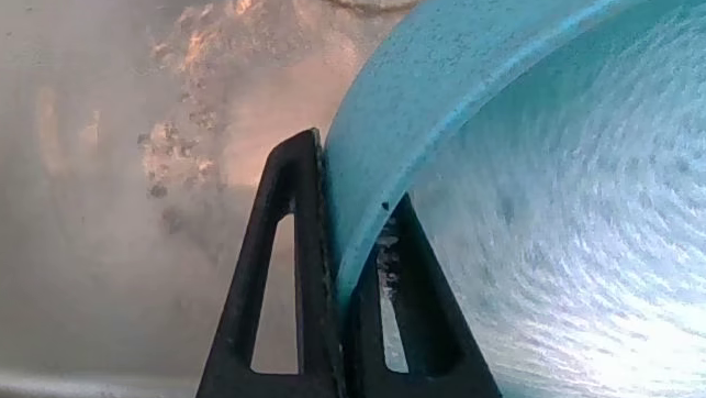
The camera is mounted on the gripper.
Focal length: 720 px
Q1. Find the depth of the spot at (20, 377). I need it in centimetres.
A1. That's 34.6 cm.

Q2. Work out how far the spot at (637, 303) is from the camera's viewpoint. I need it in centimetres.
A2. Its depth is about 18.3 cm.

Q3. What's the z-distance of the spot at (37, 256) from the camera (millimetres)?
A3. That's 332 mm.

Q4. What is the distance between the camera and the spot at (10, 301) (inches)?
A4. The camera is 13.2 in from the spot at (10, 301).

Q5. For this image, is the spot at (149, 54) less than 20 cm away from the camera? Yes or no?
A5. No

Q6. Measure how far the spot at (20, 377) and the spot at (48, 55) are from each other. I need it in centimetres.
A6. Estimated: 16.5 cm.

